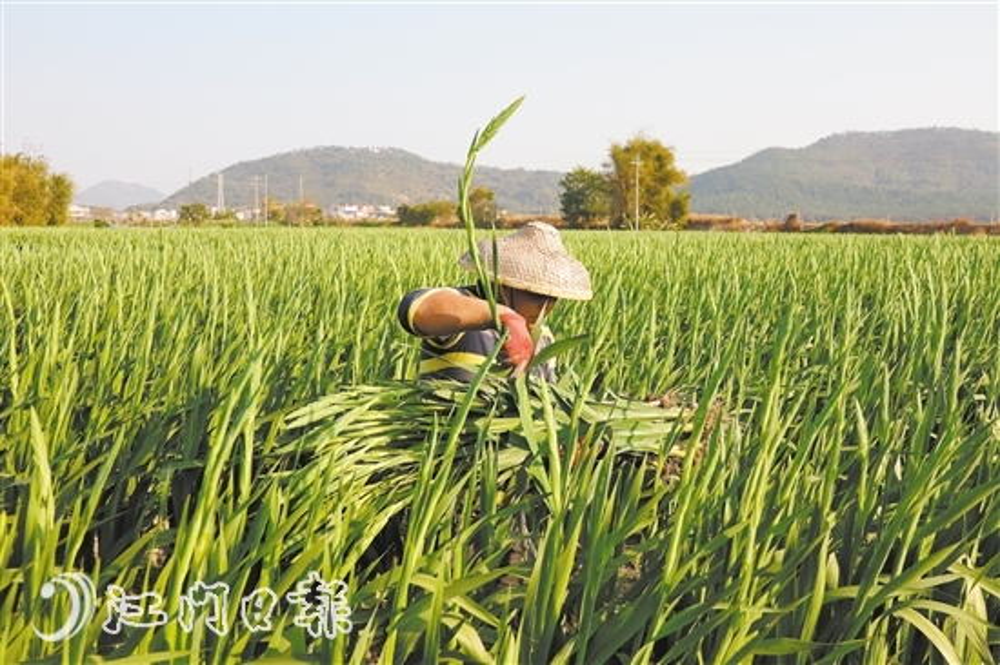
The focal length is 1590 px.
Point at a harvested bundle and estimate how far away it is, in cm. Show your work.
Position in the image: (497, 422)
Edges: (286, 422), (715, 426)
Apparent size = sqrt((715 - 286)^2 + (426 - 422)^2) = 429 px
True size: about 124.5 cm
Distance = focal length * true size / apparent size = 1590 * 124.5 / 429 = 461.4 cm
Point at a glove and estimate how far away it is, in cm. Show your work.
Position in the image: (517, 342)
Edges: (511, 309), (522, 371)
Apparent size = sqrt((522 - 511)^2 + (371 - 309)^2) = 63 px
True size: about 17.7 cm
Distance = focal length * true size / apparent size = 1590 * 17.7 / 63 = 446.7 cm
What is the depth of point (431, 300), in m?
4.95
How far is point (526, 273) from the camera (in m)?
5.07
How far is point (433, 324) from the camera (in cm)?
497.5
